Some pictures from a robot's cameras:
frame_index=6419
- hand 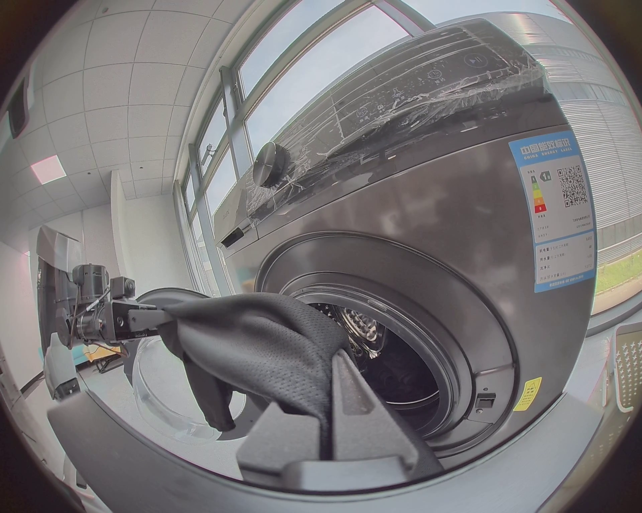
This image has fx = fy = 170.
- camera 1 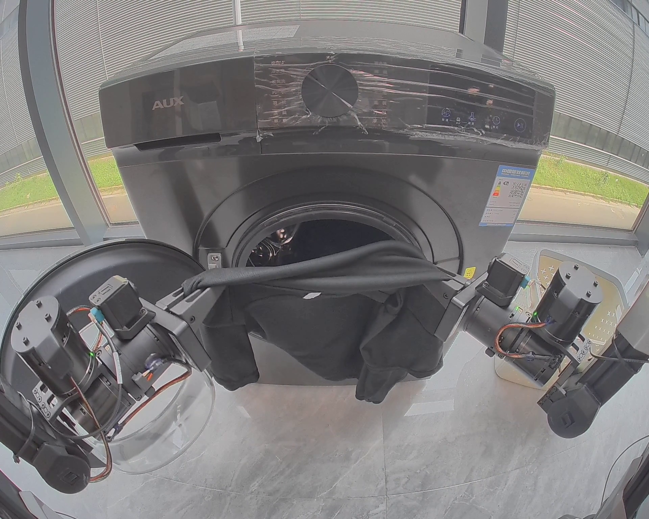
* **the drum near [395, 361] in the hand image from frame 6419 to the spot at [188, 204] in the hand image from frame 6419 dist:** 3.912 meters.
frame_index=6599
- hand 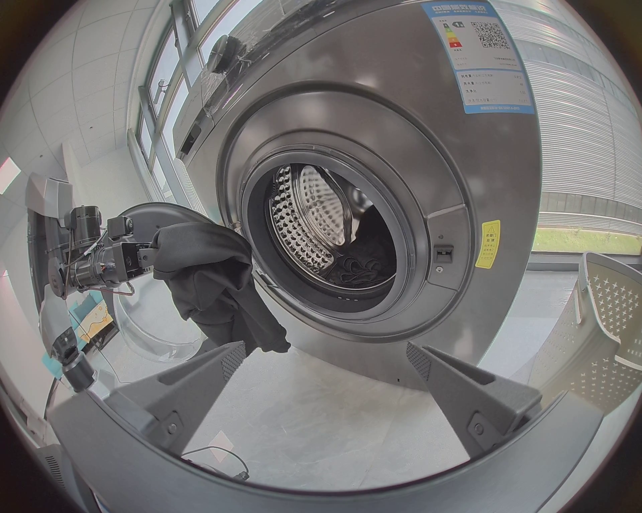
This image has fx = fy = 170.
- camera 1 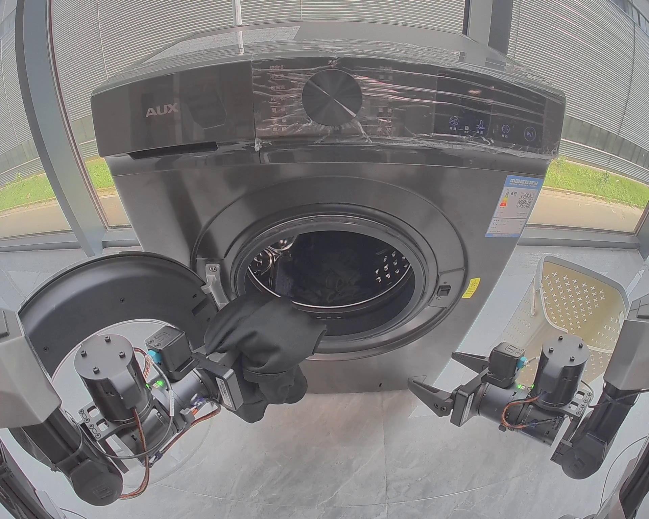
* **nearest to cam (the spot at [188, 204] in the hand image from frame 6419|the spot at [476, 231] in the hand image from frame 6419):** The spot at [476, 231] in the hand image from frame 6419.
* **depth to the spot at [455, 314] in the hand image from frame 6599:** 0.190 meters.
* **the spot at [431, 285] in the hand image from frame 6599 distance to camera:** 0.194 meters.
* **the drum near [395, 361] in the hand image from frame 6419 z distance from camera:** 0.340 meters.
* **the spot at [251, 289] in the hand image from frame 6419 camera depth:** 0.337 meters.
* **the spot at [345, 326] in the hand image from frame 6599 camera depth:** 0.357 meters.
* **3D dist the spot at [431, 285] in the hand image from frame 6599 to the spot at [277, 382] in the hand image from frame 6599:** 0.617 meters.
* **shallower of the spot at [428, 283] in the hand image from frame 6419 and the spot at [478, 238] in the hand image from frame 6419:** The spot at [478, 238] in the hand image from frame 6419.
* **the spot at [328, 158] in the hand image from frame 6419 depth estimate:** 0.145 meters.
